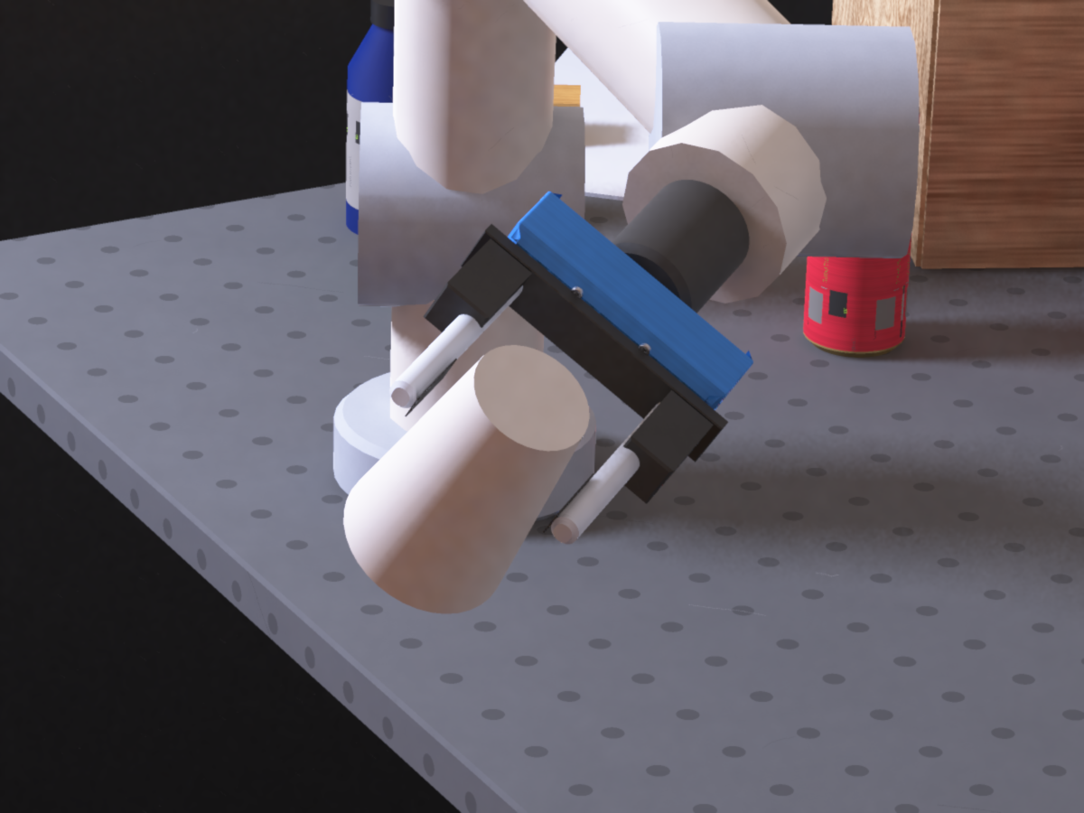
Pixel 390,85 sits two hundred thirty-two centimetres from the camera.
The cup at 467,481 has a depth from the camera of one hundred fifty-six centimetres.
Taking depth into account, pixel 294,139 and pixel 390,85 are fifty centimetres apart.
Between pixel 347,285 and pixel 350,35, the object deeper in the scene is pixel 350,35.
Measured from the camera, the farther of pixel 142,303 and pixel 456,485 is pixel 142,303.
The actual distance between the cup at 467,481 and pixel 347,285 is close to seventy-four centimetres.
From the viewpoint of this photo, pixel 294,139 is two hundred eighty-one centimetres away.
